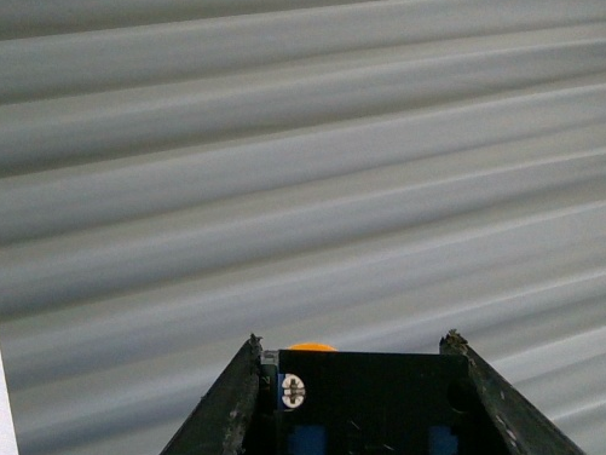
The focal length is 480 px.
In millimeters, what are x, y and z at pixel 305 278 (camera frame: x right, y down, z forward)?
(5, 103, 957)

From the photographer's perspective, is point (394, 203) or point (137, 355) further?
point (394, 203)

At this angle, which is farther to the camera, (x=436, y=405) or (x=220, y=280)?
(x=220, y=280)

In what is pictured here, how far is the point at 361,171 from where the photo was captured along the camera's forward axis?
101.2 centimetres

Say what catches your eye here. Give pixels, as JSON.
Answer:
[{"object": "yellow button", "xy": [312, 347]}]

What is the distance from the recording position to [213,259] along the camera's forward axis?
36.34 inches

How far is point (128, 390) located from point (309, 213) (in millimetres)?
476

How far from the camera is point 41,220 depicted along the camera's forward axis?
0.860 metres

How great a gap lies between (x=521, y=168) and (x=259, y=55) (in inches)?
24.81

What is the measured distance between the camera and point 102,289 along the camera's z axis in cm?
87.4

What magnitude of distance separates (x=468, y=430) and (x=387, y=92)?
40.64 inches

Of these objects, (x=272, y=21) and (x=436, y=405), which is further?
(x=272, y=21)

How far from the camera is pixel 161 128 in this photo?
0.937 metres

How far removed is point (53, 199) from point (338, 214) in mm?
535

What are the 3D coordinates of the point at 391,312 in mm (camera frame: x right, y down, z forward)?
(182, 176, 989)

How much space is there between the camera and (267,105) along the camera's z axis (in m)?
0.985

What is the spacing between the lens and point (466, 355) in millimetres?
83

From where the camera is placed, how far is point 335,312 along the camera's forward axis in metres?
0.962
